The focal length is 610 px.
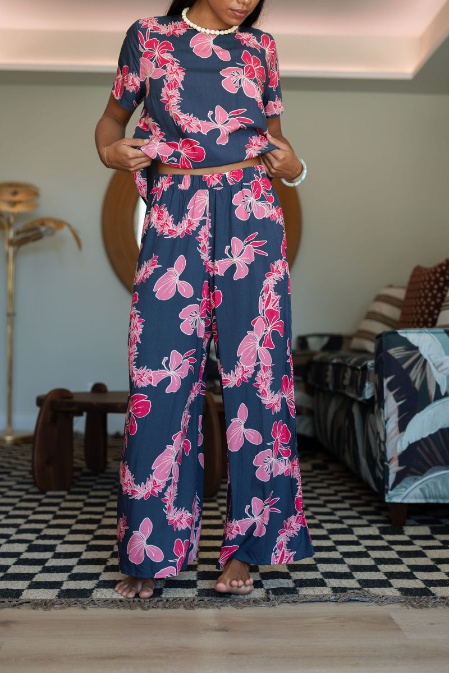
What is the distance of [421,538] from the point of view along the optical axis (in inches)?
71.5

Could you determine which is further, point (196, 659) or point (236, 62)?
point (236, 62)

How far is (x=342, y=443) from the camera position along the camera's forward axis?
2562mm

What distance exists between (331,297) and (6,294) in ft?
7.08

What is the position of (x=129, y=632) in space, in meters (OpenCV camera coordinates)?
(-0.18, 0.56, 1.15)

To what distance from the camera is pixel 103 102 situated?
4.04m

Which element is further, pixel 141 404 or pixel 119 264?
pixel 119 264

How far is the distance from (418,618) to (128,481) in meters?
0.66

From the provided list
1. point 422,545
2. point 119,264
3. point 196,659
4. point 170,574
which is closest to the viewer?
point 196,659

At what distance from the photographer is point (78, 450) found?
11.1 feet

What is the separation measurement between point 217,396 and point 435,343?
1083 millimetres

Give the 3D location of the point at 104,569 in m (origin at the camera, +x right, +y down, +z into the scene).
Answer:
(-0.30, 0.58, 1.50)

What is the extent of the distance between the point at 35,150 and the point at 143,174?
288 cm

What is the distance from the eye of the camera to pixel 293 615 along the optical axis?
1.25 meters

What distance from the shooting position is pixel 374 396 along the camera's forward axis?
2.08 metres

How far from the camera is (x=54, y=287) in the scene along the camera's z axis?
4.04 meters

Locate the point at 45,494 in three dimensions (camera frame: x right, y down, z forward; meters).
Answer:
(-0.69, 0.61, 2.36)

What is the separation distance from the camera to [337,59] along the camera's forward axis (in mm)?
3889

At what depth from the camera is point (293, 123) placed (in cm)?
407

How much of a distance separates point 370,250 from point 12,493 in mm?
2771

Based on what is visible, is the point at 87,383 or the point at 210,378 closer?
the point at 210,378

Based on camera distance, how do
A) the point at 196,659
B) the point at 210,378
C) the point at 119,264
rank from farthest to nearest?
the point at 119,264 → the point at 210,378 → the point at 196,659

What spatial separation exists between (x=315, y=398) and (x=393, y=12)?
7.62 ft
